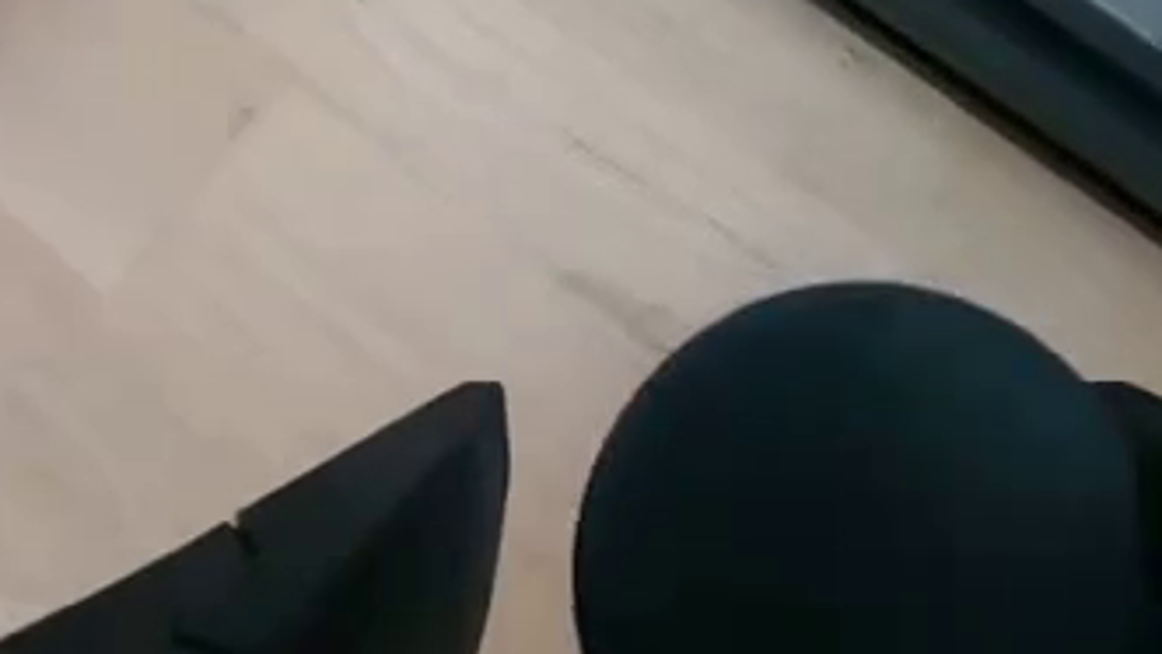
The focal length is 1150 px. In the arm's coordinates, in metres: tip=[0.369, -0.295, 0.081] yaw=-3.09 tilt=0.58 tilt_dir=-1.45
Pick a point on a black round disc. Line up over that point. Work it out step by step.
Black round disc: at (859, 554)
Spot straight below the gripper: (789, 435)
Offset right in the picture: about 0.003 m
Offset up in the picture: about -0.010 m
Picture right, in the arm's axes = (cos(yaw), sin(yaw)) = (cos(-3.09), sin(-3.09)) = (-0.999, -0.052)
Picture up, in the arm's axes = (-sin(yaw), cos(yaw)) = (0.052, -0.999)
Move = offset right * picture right + offset up * picture up = 0.003 * (-0.999, -0.052) + (-0.010) * (0.052, -0.999) = (-0.004, 0.010) m
Goal = tip + move = (0.369, -0.295) + (-0.004, 0.010) = (0.365, -0.285) m
Distance to move = sqrt((-0.004)^2 + 0.010^2) = 0.011 m
Lined up to begin with (within 0.02 m)? 0.011 < 0.02, so yes
